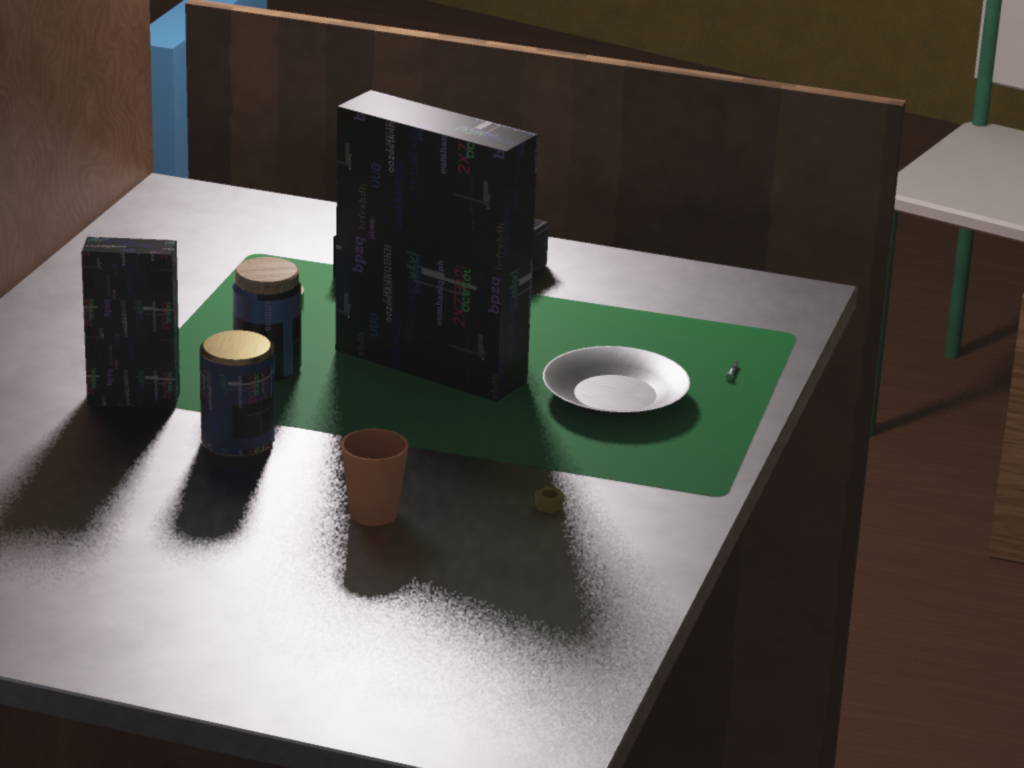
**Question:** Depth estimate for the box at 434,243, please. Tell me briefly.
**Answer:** Somewhere near 2.82 meters.

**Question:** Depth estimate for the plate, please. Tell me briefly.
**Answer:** Somewhere near 2.90 meters.

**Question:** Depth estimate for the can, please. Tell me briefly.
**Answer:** Somewhere near 2.68 meters.

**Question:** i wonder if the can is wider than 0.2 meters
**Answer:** nope

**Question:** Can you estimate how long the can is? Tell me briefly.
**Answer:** close to 0.13 meters

